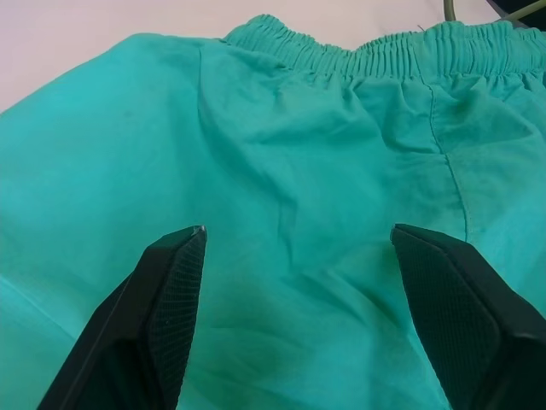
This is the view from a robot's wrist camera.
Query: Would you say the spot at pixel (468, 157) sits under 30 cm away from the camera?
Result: Yes.
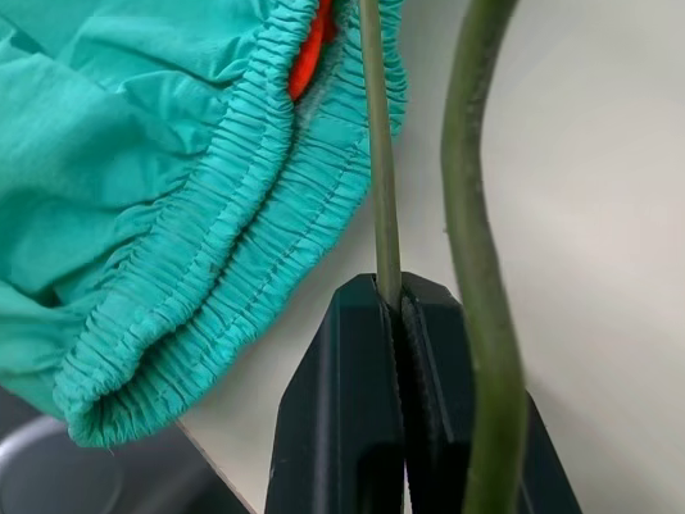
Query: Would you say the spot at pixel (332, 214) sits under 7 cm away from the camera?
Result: No.
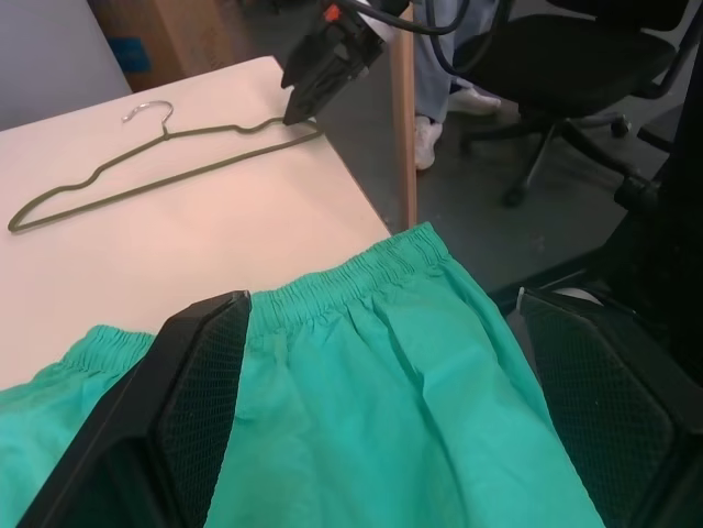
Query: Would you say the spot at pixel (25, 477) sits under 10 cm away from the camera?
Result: No.
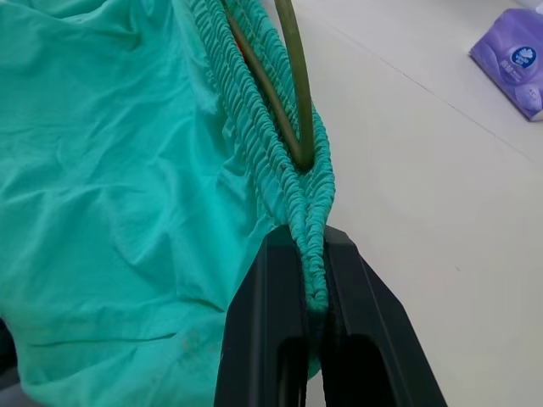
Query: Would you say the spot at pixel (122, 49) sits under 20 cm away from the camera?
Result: No.
